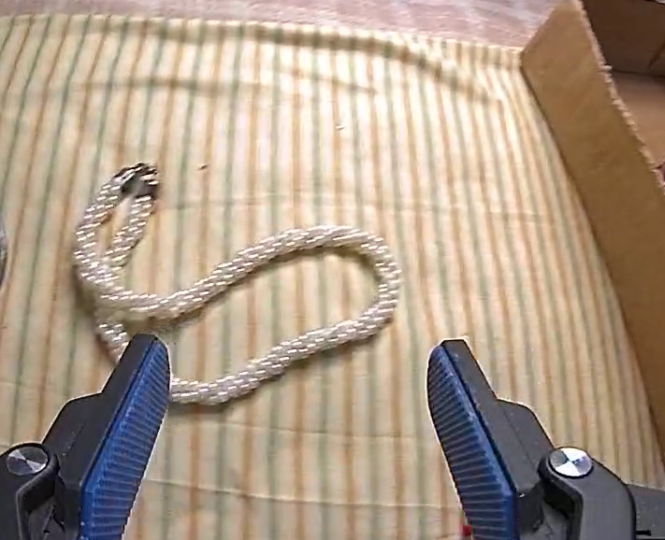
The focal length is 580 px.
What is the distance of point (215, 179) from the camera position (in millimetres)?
231

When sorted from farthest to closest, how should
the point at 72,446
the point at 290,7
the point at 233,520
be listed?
the point at 290,7 > the point at 233,520 > the point at 72,446

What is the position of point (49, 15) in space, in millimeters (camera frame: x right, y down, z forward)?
(-135, -120, 233)

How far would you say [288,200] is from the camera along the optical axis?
0.237 meters

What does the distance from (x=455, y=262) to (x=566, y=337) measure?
0.065m

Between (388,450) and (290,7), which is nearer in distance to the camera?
(388,450)

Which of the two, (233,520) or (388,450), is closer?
(233,520)

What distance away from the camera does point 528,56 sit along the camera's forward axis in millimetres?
301

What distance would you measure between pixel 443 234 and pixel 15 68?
0.680ft

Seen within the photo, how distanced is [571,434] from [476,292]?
78mm

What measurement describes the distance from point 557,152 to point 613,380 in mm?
125

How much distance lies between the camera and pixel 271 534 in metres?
0.186

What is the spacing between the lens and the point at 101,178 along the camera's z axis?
0.217m

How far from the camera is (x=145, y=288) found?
20.7 centimetres

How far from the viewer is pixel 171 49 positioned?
24.7cm

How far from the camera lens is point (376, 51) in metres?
0.277

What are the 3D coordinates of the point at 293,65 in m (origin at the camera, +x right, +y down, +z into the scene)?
(-0.018, -0.097, 0.263)
